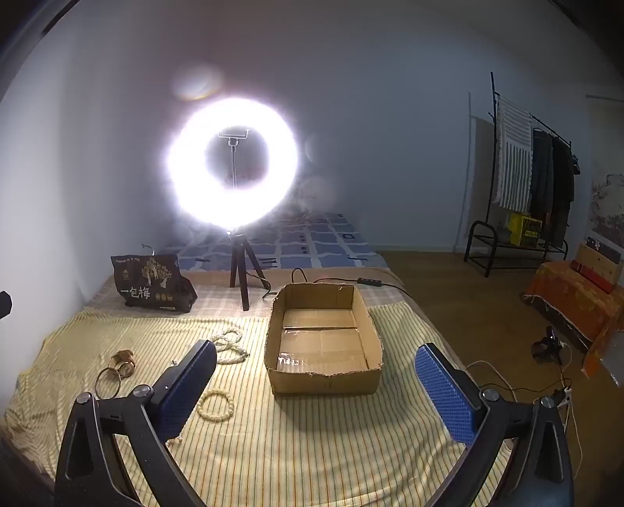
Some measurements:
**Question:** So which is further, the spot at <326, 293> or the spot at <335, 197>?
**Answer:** spot at <335, 197>

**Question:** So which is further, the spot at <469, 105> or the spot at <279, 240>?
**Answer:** spot at <469, 105>

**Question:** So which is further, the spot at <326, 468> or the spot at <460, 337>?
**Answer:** spot at <460, 337>

